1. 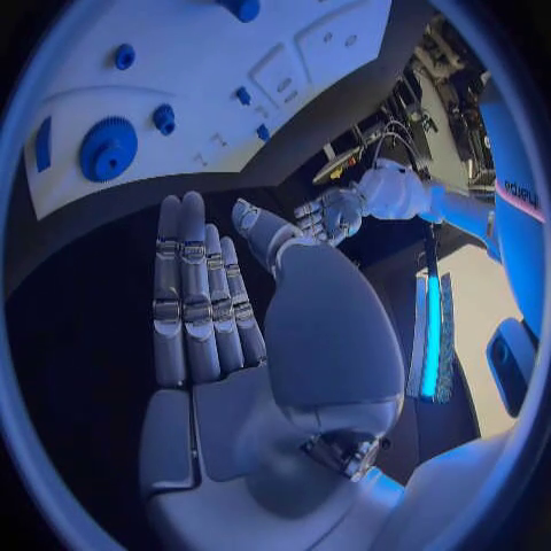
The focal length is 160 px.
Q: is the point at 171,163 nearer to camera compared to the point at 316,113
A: yes
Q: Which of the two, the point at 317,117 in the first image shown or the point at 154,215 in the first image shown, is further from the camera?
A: the point at 317,117 in the first image shown
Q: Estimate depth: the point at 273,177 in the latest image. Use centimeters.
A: approx. 59.9 centimeters
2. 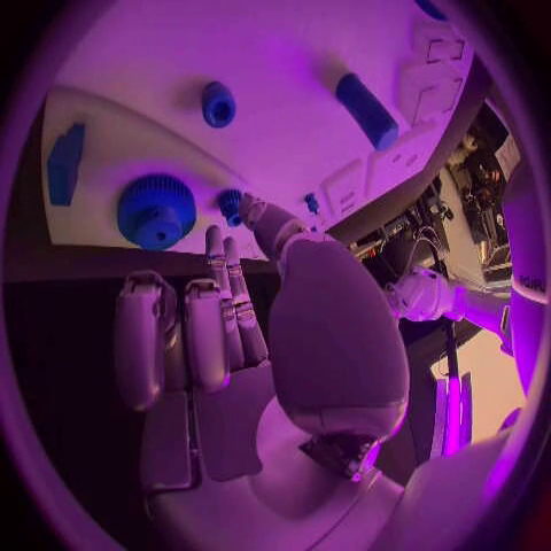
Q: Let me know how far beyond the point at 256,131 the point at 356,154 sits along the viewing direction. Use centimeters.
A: approx. 4.9 centimeters
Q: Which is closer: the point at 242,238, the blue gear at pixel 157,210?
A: the blue gear at pixel 157,210
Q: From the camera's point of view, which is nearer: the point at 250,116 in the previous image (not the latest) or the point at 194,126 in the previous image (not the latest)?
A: the point at 194,126 in the previous image (not the latest)
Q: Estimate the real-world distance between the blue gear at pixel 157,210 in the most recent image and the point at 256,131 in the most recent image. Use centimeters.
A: approx. 7.5 centimeters
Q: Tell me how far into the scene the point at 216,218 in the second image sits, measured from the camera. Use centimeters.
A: approx. 14.5 centimeters
